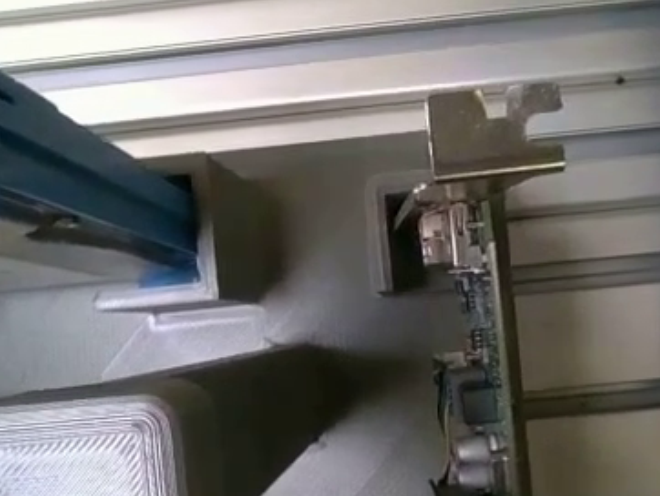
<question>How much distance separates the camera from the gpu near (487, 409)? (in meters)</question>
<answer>0.143 meters</answer>
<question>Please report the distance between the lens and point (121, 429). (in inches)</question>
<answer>3.3 inches</answer>
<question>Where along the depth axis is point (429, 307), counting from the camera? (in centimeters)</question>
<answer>21.5 centimeters</answer>
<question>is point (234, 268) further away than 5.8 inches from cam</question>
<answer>yes</answer>
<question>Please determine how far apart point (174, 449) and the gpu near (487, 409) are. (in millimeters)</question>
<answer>78 millimeters</answer>
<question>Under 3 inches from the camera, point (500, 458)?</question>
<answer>no</answer>
